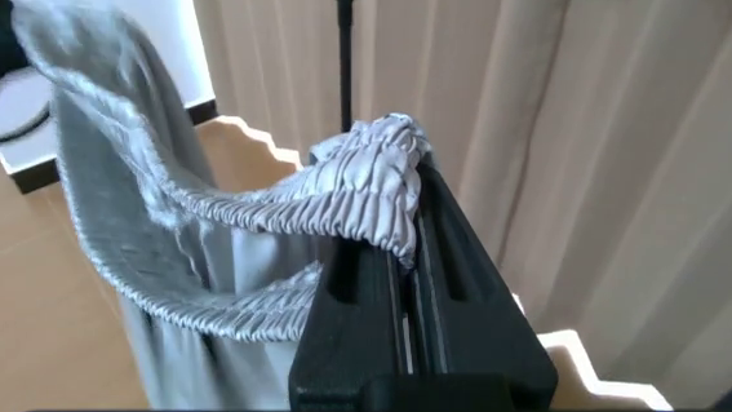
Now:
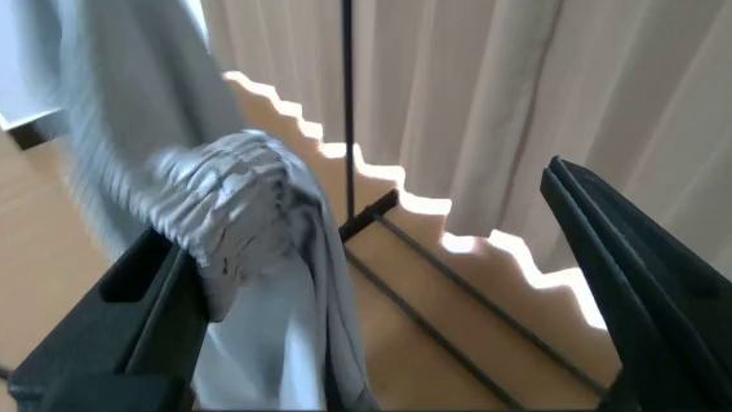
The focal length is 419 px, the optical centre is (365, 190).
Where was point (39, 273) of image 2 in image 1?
[33, 322]
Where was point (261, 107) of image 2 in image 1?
[259, 152]
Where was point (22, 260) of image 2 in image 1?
[17, 308]
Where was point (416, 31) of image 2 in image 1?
[411, 90]
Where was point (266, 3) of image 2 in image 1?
[267, 56]
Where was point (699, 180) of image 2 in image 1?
[691, 244]
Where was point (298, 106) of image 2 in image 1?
[295, 153]
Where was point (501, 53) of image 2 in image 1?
[493, 115]
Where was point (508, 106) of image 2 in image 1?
[501, 164]
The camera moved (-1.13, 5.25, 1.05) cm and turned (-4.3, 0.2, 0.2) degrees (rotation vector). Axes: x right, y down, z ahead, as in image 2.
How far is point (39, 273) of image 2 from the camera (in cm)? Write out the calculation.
Match in image 1: (33, 322)
Lens distortion: too large to triangulate
Estimated depth: about 112.1 cm
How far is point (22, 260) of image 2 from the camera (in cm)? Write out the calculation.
Match in image 1: (17, 308)
Lens distortion: too large to triangulate
Estimated depth: about 115.2 cm
